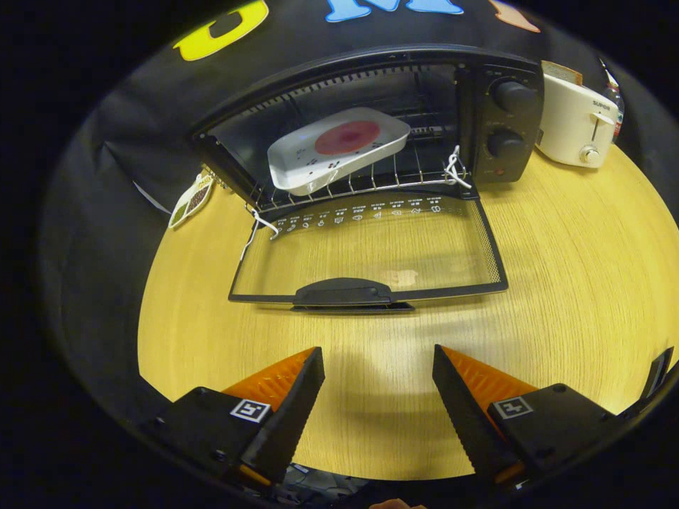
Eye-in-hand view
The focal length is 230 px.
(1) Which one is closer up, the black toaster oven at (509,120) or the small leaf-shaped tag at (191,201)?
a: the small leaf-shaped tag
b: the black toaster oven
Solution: b
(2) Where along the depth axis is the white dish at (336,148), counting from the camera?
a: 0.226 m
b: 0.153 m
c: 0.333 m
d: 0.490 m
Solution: a
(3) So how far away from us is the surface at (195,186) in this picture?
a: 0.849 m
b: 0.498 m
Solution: b
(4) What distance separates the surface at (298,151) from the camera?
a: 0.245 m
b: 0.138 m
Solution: a
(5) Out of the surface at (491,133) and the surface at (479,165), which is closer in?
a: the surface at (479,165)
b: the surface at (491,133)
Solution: b
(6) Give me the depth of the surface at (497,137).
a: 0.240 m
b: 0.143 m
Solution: b
